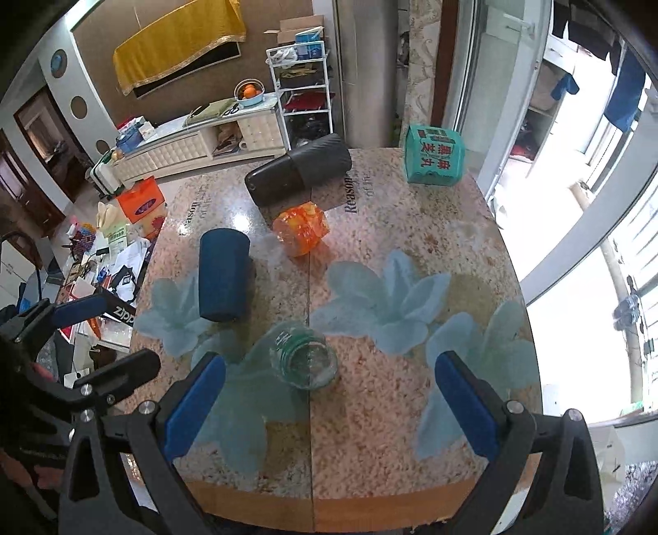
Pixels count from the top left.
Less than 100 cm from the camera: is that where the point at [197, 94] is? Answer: no
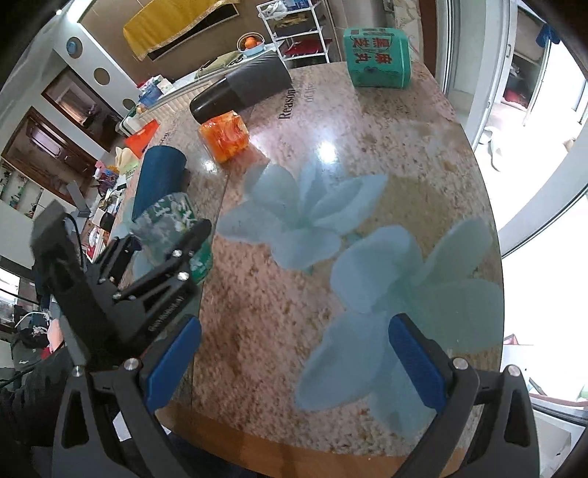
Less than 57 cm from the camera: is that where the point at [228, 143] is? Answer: yes
